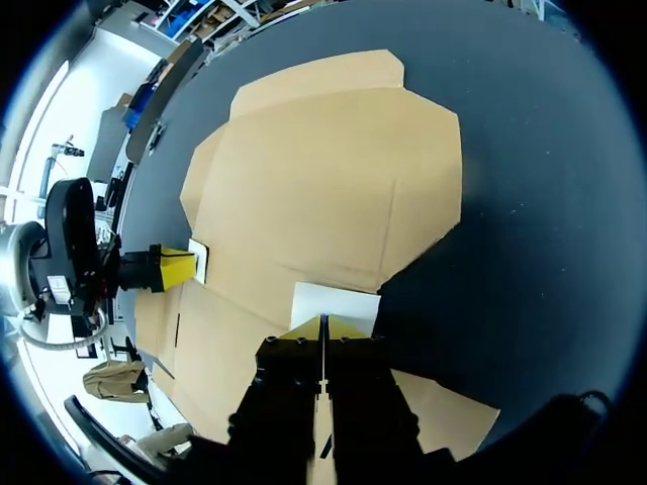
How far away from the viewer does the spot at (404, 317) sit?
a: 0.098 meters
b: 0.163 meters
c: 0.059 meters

a

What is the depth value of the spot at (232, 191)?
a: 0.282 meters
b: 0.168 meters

b

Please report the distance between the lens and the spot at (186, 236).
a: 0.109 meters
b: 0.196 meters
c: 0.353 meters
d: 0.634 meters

b

